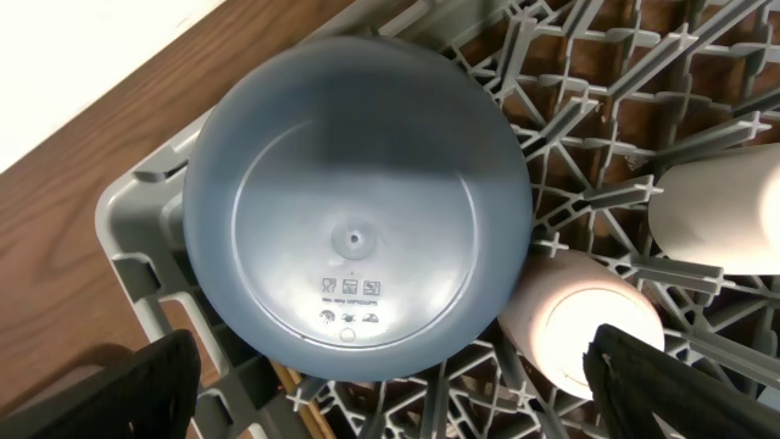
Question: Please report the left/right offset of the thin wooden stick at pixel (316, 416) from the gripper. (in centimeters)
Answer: For the thin wooden stick at pixel (316, 416): 5.1 cm left.

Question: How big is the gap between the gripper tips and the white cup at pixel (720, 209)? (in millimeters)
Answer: My estimate: 194 mm.

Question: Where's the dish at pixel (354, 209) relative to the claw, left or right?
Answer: Hmm, left.

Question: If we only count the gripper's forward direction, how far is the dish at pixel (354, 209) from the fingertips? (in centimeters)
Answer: Estimated 10.0 cm.

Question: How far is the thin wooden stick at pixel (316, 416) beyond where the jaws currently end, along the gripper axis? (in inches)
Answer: About 4.9 in.

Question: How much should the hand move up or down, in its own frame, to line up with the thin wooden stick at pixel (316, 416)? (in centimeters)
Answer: The up/down offset of the thin wooden stick at pixel (316, 416) from the tool axis, in the gripper's own frame, is 17.6 cm down.

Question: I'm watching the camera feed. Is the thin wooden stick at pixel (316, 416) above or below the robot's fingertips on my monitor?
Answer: The thin wooden stick at pixel (316, 416) appears below the robot's fingertips in the image.

